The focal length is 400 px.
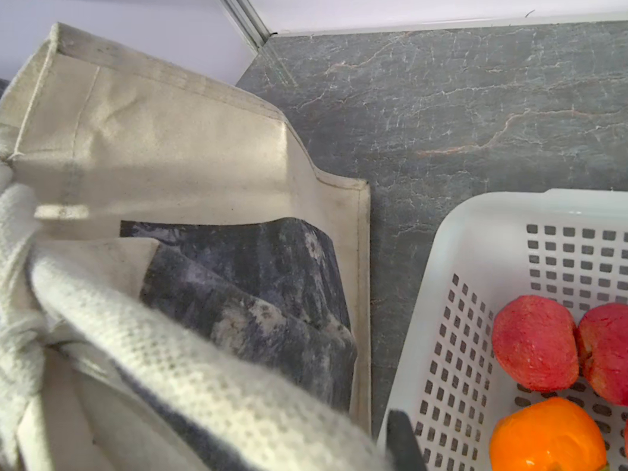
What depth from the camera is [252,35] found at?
76.9 centimetres

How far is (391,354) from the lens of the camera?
0.342 meters

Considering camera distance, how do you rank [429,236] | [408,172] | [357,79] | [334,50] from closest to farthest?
[429,236] → [408,172] → [357,79] → [334,50]

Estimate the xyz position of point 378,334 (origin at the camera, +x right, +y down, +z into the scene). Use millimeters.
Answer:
(61, 81, 357)

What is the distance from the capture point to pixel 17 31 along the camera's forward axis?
556 millimetres

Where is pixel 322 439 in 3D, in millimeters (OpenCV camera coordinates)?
(2, 32, 70)

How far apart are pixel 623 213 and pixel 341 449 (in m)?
0.215

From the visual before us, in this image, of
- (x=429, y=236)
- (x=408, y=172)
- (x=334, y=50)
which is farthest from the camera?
(x=334, y=50)

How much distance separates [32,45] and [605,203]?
2.238 ft

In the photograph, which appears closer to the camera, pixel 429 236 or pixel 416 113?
pixel 429 236

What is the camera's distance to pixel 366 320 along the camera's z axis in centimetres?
36.8

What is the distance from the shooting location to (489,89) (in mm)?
419

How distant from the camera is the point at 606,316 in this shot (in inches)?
8.79

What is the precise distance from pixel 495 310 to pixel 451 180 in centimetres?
15.2

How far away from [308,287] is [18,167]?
181 millimetres

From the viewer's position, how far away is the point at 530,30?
42.6 centimetres

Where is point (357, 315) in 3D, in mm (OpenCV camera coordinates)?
(43, 69, 374)

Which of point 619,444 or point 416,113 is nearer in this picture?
point 619,444

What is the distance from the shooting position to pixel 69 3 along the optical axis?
58.7cm

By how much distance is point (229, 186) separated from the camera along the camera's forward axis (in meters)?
0.288

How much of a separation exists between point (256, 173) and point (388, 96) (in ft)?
0.890

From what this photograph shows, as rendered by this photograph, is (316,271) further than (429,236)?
No

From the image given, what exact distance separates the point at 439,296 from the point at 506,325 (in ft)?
0.180
